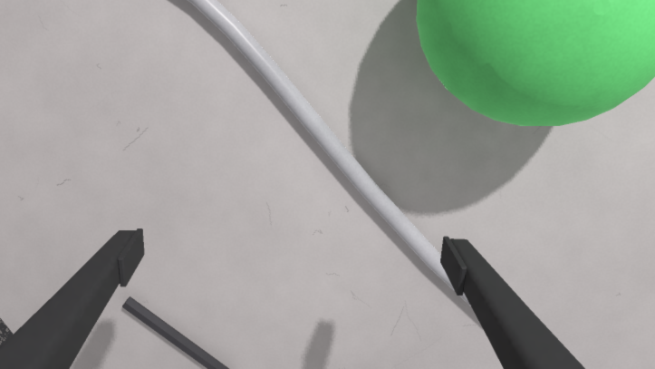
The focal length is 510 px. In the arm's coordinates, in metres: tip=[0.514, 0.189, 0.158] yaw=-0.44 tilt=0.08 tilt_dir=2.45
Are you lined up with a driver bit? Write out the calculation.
Driver bit: pixel (172, 335)
Going straight down, the gripper lands at: (309, 155)
Offset right in the picture: about -0.055 m
Offset up in the picture: about -0.080 m
Picture right, in the arm's axes = (cos(yaw), sin(yaw)) = (cos(-0.44), sin(-0.44)) = (0.905, -0.426)
Picture up, in the arm's axes = (-sin(yaw), cos(yaw)) = (0.426, 0.905)
Move = offset right * picture right + offset up * picture up = -0.055 * (0.905, -0.426) + (-0.080) * (0.426, 0.905) = (-0.084, -0.049) m
New position = tip + move = (0.514, 0.189) + (-0.084, -0.049) = (0.430, 0.140) m
Distance to move = sqrt((-0.084)^2 + (-0.049)^2) = 0.097 m
Lined up (within 0.02 m)? 0.097 >= 0.02, so no
